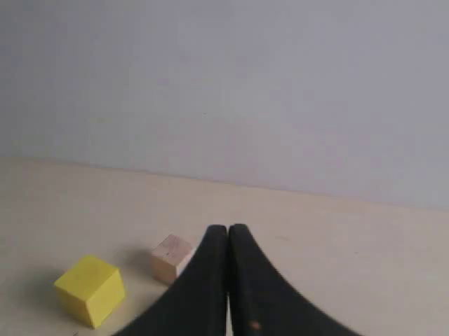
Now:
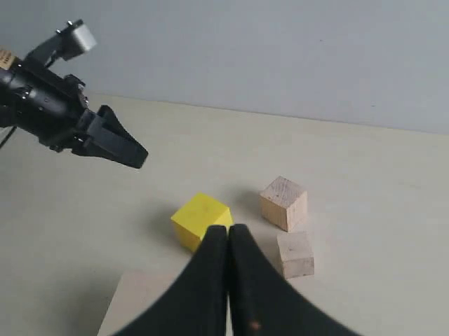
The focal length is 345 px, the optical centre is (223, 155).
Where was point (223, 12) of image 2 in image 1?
[120, 81]
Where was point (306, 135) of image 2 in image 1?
[198, 194]
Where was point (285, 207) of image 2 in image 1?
[175, 265]
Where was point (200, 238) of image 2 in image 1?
[85, 303]
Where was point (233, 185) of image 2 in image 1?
[125, 246]
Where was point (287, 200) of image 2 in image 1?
[177, 258]
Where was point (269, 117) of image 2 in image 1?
[163, 177]
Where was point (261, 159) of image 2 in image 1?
[154, 218]
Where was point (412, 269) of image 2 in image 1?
hidden
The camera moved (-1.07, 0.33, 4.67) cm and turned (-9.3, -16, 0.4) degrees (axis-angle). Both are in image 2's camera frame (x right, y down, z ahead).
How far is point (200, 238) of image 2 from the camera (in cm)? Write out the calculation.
Match in image 1: (85, 303)
Lens distortion: small
Corrected for the turn = (85, 303) rotated by (9.3, 16, -0.4) degrees = (193, 234)
Shift in x = 193 - 200 = -7 px, too small to triangulate
Depth ≈ 44.5 cm
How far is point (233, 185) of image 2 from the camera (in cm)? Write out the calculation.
Match in image 1: (125, 246)
Lens distortion: small
Corrected for the turn = (125, 246) rotated by (9.3, 16, -0.4) degrees = (226, 186)
Shift in x = 226 - 233 = -7 px, too small to triangulate
Depth ≈ 60.1 cm
